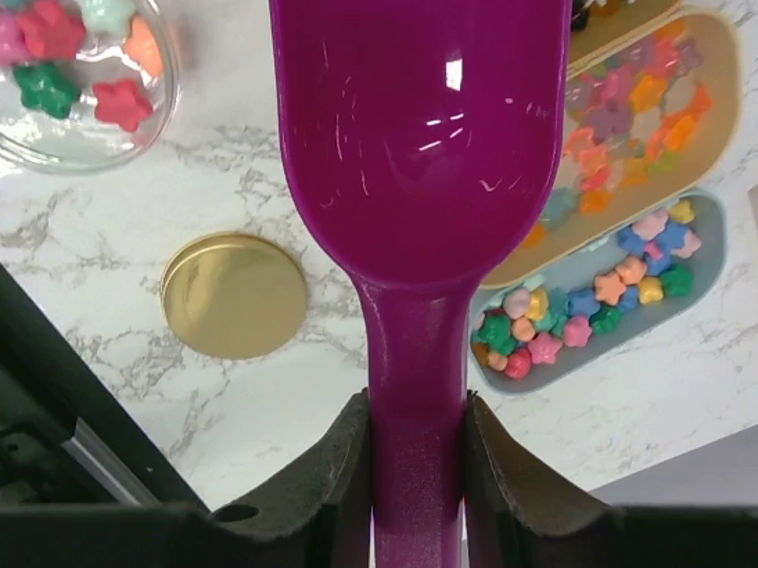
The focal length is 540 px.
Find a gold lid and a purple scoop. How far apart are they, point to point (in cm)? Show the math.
Gold lid: pixel (237, 293), depth ~ 32.0 cm
Purple scoop: pixel (417, 165), depth ~ 11.0 cm
Gap across the image ~ 11.1 cm
Depth gap = 32.0 - 11.0 = 21.0 cm
Straight-line distance = sqrt(gap across the image**2 + depth gap**2) = sqrt(11.1**2 + 21.0**2) = 23.8 cm
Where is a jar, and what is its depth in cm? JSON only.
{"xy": [150, 112], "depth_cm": 25.1}
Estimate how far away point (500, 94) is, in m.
0.107
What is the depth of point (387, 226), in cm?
11.2
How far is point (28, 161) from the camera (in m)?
0.260
